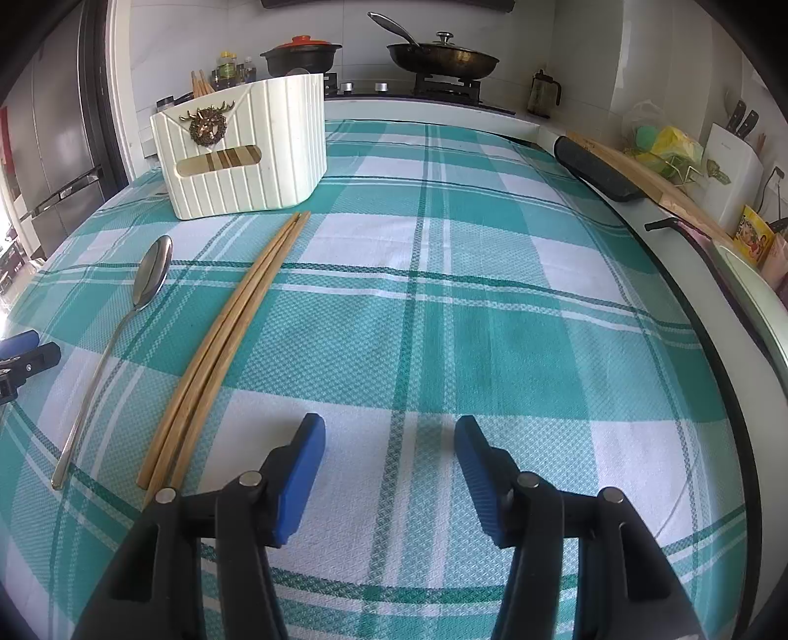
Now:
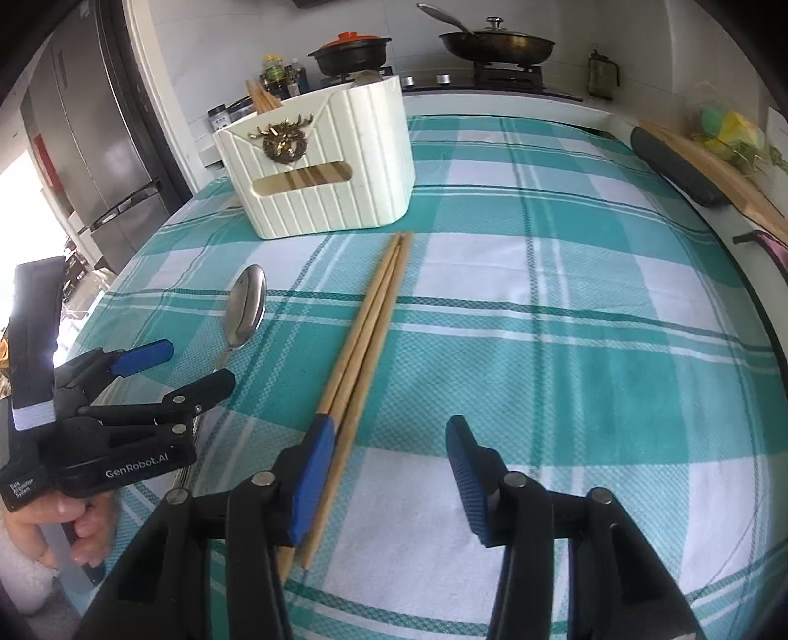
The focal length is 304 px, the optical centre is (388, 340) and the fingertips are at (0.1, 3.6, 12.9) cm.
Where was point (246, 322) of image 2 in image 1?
[150, 286]
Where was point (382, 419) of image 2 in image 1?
[250, 364]
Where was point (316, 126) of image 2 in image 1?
[236, 112]
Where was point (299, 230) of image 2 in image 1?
[211, 210]
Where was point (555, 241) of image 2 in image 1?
[447, 221]
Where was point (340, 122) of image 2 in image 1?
[257, 109]
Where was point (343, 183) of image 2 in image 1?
[253, 165]
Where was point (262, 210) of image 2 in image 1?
[182, 190]
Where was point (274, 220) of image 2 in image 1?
[191, 201]
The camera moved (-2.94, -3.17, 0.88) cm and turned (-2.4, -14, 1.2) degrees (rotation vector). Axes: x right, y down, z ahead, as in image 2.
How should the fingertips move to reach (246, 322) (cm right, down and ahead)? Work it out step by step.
In image 1: (150, 286)
Lens distortion: too large to triangulate
Depth by eye ≈ 18.7 cm
Right of the camera ≈ -9.4 cm
Down from the camera ≈ -1.2 cm
From the fingertips = (right, down, depth) - fingertips = (-9.4, -1.2, 18.7) - (0.1, 3.6, 12.9) = (-9.5, -4.8, 5.8) cm
Would the fingertips close on that exact spot? no
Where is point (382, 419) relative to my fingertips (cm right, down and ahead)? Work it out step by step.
In image 1: (250, 364)
Lens distortion: small
Corrected for the turn = (250, 364) rotated by (2.4, 14, -1.2) degrees = (333, 352)
Parallax in y = 352 - 419 = -67 px
Pixels from centre = 352 - 340 = 12 px
Depth = (focal length * move down - pixels from centre * move ahead) / parallax = (304 * (-3.17) - 12 * 0.88) / (-67) = (-963.68 - 10.56) / (-67) = -974.24 / (-67) = 14.5 cm
Right of the camera = (x - centre x) * depth / focal length = (382 - 388) * 14.5 / 304 = -0.3 cm
Down from the camera = (y - centre y) * depth / focal length = (419 - 340) * 14.5 / 304 = 3.8 cm
From the fingertips = (right, down, depth) - fingertips = (-0.3, 3.8, 14.5) - (0.1, 3.6, 12.9) = (-0.4, 0.2, 1.6) cm
Would the fingertips close on that exact spot? no
